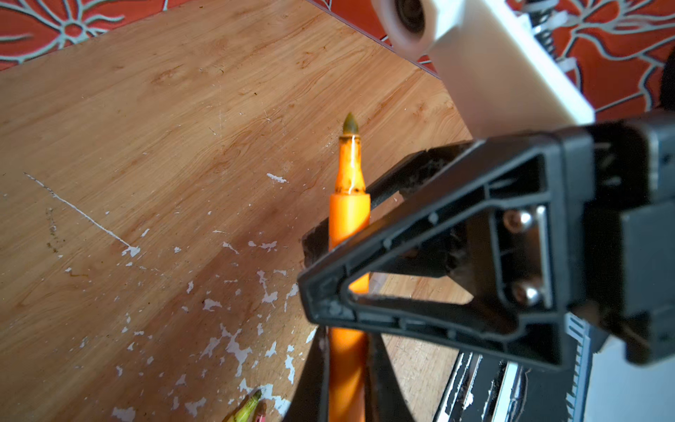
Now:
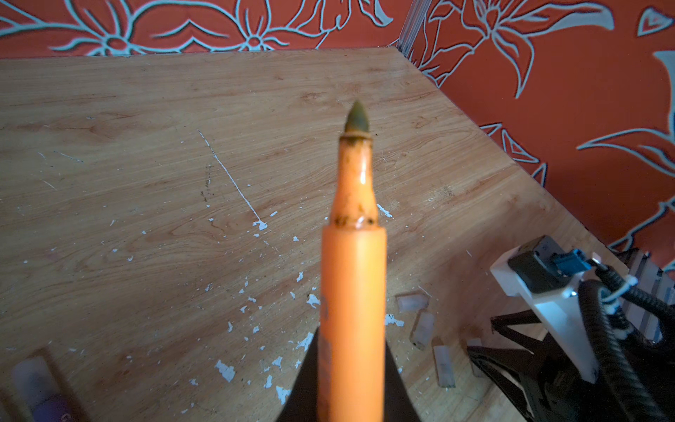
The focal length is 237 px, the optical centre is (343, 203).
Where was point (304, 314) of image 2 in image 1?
[202, 322]
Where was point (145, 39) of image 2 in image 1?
out of view
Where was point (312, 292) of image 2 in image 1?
[207, 297]
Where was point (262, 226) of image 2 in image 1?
[133, 252]
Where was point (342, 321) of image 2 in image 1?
moved
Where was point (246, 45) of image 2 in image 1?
[65, 39]
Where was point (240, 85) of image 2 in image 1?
[68, 94]
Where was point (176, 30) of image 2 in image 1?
out of view
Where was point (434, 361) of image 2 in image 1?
hidden
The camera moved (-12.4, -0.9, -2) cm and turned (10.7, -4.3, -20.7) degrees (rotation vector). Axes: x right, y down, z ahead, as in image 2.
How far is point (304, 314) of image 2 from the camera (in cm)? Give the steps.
Same point in image 1: (202, 322)
Lens distortion: small, but non-square pixels can throw off triangulation
Depth by eye ≈ 25.2 cm
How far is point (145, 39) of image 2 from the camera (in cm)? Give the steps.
Same point in image 1: out of view, so can't triangulate
Depth by eye ≈ 41.5 cm
